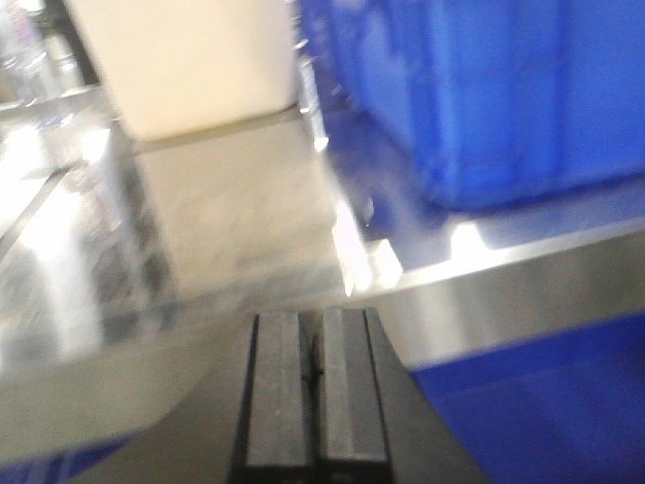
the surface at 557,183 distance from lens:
323 mm
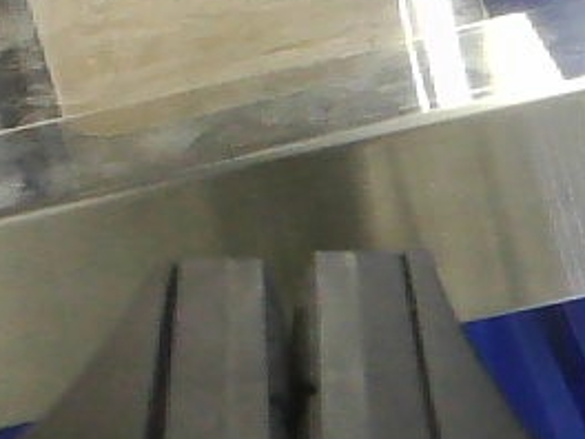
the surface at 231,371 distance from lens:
95 mm
